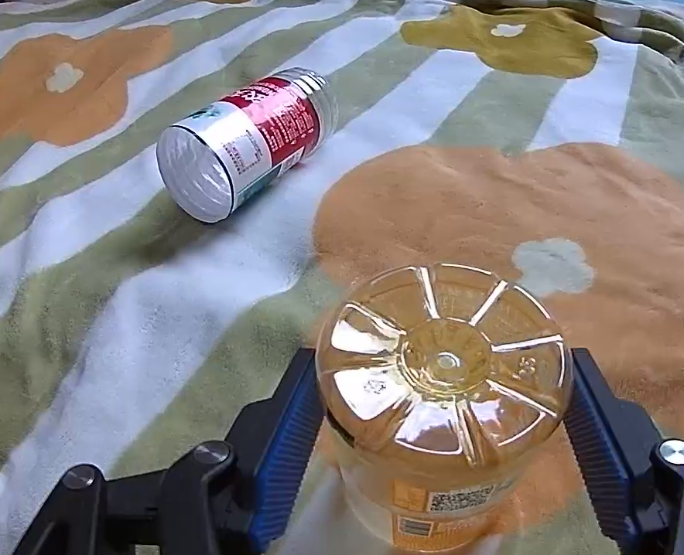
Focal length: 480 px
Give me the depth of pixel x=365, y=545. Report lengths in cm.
about 13.9 cm
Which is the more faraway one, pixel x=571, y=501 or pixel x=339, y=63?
pixel x=339, y=63
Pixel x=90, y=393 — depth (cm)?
about 18.8 cm
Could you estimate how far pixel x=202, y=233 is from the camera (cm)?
about 27.3 cm
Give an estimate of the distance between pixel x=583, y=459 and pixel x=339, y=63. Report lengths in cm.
about 45.4 cm
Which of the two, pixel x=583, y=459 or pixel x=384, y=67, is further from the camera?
pixel x=384, y=67
